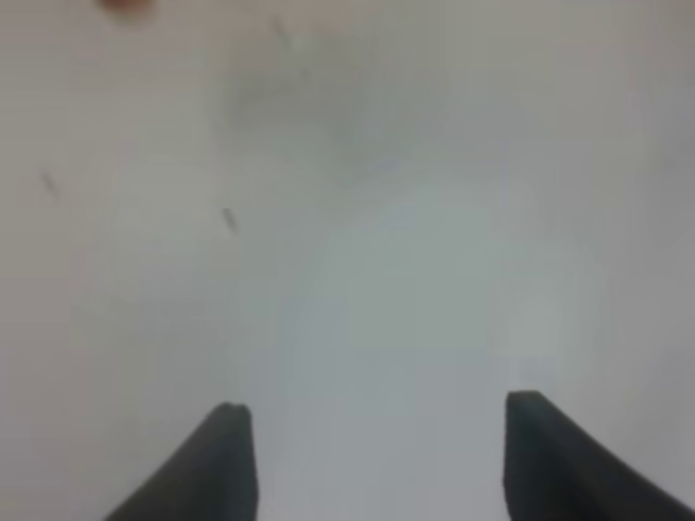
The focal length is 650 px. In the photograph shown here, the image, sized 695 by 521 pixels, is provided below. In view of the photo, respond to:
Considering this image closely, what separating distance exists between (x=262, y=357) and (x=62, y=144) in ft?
0.33

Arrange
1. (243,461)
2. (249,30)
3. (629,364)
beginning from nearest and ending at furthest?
1. (243,461)
2. (249,30)
3. (629,364)

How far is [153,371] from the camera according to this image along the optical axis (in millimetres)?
248

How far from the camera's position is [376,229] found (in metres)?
0.23

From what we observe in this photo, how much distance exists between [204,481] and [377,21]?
0.17m

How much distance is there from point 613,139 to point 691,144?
0.03 metres

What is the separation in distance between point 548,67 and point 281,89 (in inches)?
3.47

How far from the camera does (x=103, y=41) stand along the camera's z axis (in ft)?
0.69

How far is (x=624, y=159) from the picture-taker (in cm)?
22.7

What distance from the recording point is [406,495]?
267mm

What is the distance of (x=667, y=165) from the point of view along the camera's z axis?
0.748 feet

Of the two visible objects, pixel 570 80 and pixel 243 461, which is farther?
pixel 570 80

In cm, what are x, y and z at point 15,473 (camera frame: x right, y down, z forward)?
(-13.0, 8.2, 26.0)

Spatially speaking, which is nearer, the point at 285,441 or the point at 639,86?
the point at 639,86

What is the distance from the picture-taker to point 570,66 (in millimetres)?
217

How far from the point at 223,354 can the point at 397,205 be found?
86 millimetres

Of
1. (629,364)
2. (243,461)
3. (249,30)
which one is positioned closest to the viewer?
(243,461)

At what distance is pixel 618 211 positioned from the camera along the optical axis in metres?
0.23

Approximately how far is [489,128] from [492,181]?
0.060 feet

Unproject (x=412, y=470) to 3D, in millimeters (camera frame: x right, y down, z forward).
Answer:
(27, 83, 264)

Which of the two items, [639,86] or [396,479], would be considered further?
[396,479]

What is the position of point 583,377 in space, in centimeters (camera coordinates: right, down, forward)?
(9.1, 4.3, 25.3)

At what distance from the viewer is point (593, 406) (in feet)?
0.84
